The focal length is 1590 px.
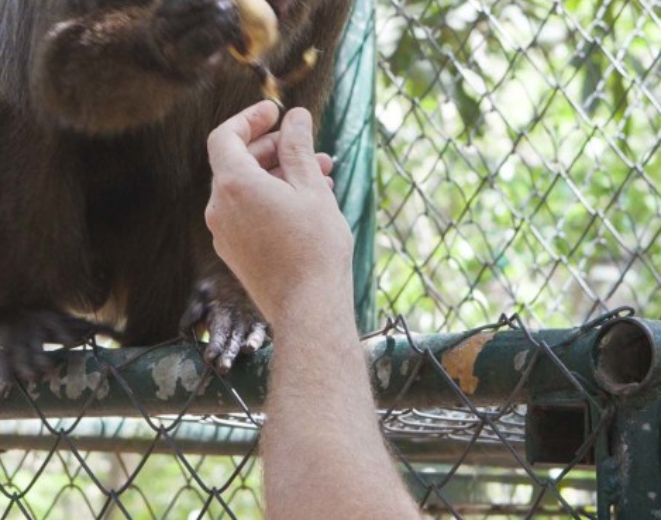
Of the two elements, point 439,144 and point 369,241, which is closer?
point 369,241

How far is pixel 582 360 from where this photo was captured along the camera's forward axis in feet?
5.93

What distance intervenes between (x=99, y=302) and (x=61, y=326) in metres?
0.55

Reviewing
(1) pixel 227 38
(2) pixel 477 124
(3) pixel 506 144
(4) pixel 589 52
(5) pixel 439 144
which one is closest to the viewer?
(1) pixel 227 38

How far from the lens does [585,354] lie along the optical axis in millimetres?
1805

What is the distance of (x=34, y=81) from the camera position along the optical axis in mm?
3422

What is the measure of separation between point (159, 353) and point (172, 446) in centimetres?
18

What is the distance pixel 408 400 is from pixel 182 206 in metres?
1.71

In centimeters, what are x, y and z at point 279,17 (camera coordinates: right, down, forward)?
(-11, -53, 347)

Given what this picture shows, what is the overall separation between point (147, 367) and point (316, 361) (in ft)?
2.36

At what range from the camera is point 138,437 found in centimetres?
391

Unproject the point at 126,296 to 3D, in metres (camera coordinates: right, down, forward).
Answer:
(-0.51, 0.09, 3.97)

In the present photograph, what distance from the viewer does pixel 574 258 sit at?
5142 millimetres

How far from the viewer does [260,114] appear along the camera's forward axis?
2035 millimetres

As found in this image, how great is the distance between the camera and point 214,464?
30.8 feet

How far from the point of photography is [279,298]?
73.0 inches

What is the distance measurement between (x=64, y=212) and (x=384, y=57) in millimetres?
2286

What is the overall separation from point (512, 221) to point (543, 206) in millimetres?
282

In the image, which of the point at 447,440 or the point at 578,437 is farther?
the point at 447,440

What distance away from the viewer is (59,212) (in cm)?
357

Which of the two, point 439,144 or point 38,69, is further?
point 439,144

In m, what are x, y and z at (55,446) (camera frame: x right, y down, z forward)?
(-0.51, 0.34, 2.94)

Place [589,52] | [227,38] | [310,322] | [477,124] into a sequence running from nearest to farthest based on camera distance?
[310,322], [227,38], [589,52], [477,124]
